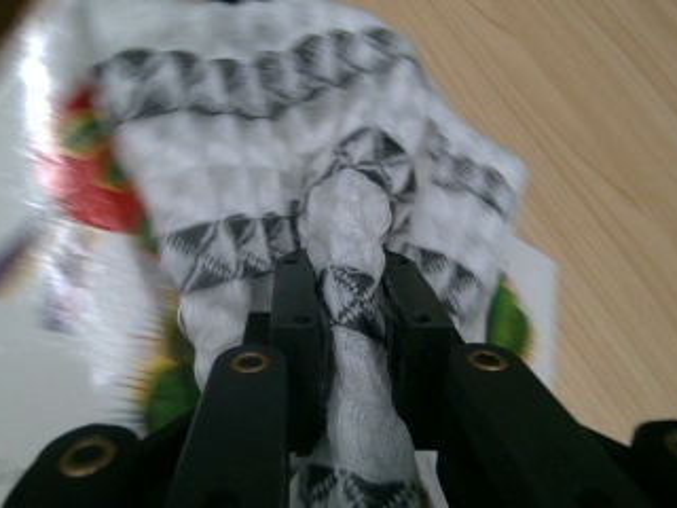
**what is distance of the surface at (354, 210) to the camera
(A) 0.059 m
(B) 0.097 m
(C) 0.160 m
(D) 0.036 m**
(B) 0.097 m

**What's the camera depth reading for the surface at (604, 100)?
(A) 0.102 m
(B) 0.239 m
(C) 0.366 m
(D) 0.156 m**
(B) 0.239 m

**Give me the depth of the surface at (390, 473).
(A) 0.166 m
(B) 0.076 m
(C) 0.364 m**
(B) 0.076 m

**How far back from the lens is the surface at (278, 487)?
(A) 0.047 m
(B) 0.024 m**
(A) 0.047 m

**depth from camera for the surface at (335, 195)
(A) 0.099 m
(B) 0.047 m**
(A) 0.099 m

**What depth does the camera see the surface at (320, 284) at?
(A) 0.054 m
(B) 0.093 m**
(B) 0.093 m

